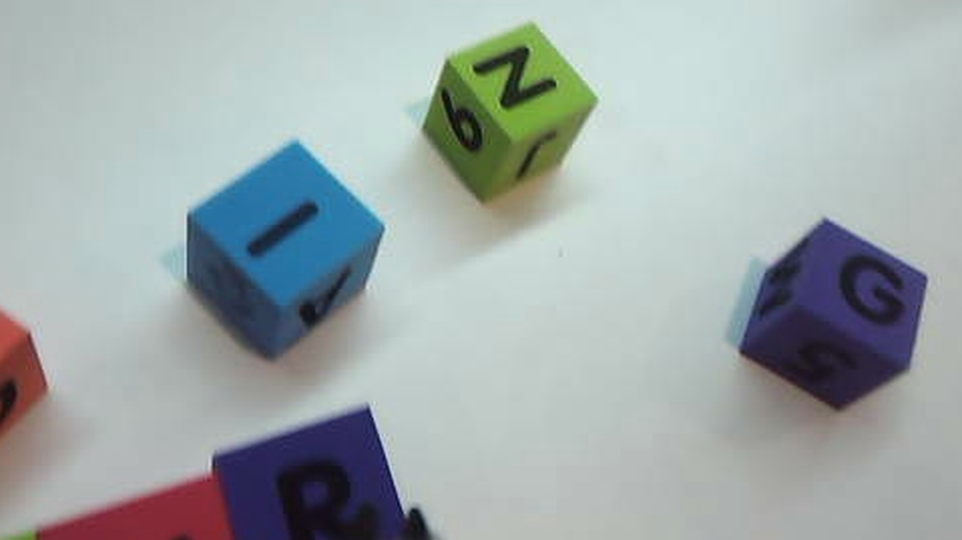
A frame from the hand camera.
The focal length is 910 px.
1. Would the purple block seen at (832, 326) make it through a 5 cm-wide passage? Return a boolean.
False
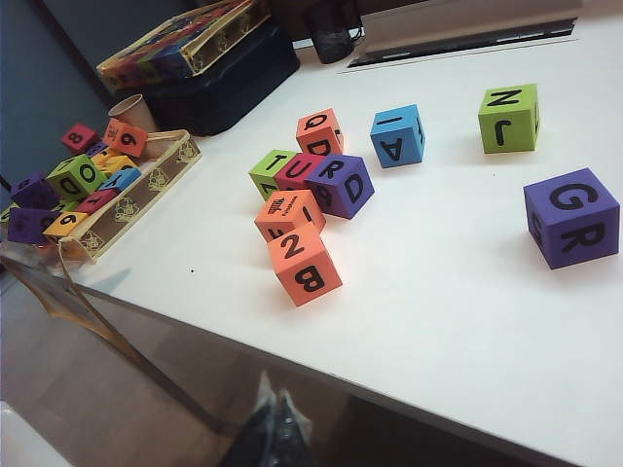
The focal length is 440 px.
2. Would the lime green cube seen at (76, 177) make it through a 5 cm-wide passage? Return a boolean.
False
